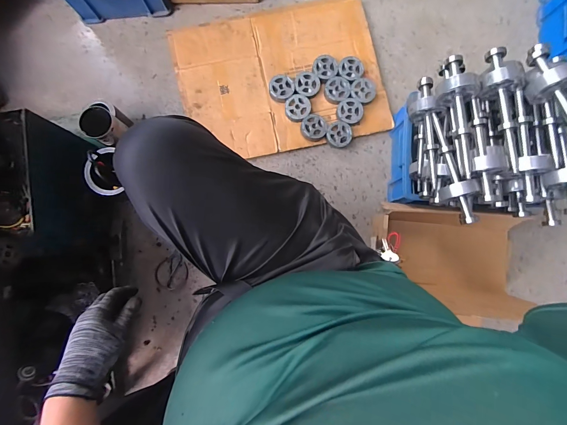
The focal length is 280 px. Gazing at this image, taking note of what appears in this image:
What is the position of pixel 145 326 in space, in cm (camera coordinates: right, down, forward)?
(-40.1, 33.2, 82.0)

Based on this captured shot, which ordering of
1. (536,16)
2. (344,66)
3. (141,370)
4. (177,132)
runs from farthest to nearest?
(536,16), (344,66), (141,370), (177,132)

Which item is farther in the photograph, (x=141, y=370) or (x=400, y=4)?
(x=400, y=4)

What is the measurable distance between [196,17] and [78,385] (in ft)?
3.40

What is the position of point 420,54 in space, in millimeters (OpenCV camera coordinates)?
(459, -531, 948)

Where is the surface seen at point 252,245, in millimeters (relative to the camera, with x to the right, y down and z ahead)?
(-43, 47, 397)

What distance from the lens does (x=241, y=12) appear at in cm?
94.0

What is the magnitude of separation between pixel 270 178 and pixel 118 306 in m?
0.33

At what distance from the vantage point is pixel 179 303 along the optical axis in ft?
2.76

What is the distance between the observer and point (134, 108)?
0.90 metres

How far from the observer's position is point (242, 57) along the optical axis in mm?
892

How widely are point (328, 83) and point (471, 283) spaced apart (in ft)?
2.42

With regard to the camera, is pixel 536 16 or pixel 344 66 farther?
pixel 536 16

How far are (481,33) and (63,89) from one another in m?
1.39

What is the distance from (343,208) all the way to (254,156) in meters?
0.32

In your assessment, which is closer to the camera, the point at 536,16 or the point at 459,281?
the point at 459,281

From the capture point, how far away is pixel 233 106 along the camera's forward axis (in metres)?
0.88

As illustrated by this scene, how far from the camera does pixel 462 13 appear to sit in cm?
97.5

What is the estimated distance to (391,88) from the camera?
925 mm

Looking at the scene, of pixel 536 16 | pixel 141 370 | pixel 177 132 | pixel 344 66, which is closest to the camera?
pixel 177 132

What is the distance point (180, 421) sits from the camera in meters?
0.30

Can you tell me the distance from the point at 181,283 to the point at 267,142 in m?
0.50

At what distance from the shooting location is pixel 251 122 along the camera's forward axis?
88.1 cm
